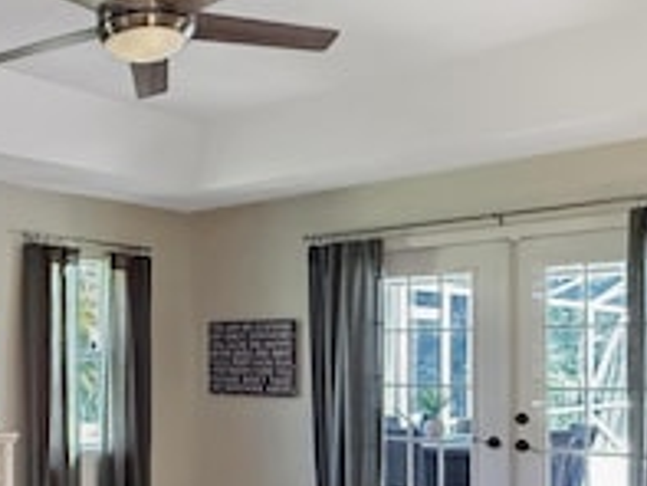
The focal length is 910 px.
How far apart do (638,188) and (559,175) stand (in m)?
0.37

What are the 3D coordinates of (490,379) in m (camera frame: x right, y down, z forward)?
(0.84, 0.75, 5.30)

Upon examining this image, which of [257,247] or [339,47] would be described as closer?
[339,47]

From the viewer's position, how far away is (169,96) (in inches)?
198

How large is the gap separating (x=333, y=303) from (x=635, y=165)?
1657 mm

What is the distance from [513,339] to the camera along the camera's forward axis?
5258 millimetres

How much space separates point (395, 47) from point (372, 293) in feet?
5.09

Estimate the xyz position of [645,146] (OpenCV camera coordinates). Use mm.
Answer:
(1431, -418, 5063)

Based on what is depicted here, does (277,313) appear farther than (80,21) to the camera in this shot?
Yes

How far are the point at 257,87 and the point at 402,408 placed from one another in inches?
79.5

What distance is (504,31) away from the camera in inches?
176

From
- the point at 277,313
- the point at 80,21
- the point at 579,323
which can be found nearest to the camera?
the point at 80,21

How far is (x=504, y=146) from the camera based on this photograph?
500cm

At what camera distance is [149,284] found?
19.6 ft

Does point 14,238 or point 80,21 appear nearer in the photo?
point 80,21

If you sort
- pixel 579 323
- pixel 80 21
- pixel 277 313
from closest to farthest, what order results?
pixel 80 21
pixel 579 323
pixel 277 313

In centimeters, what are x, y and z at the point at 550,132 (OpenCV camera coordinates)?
(96, -47, 477)

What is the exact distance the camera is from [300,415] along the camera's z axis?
587 centimetres

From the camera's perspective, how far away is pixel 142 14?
2.75 meters

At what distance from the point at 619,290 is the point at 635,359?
37cm

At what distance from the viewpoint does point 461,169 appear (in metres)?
5.46

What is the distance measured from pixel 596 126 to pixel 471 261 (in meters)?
1.01

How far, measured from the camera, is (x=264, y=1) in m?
3.81
